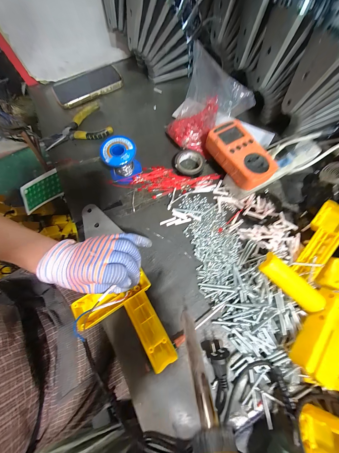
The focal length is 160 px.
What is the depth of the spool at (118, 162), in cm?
31.0
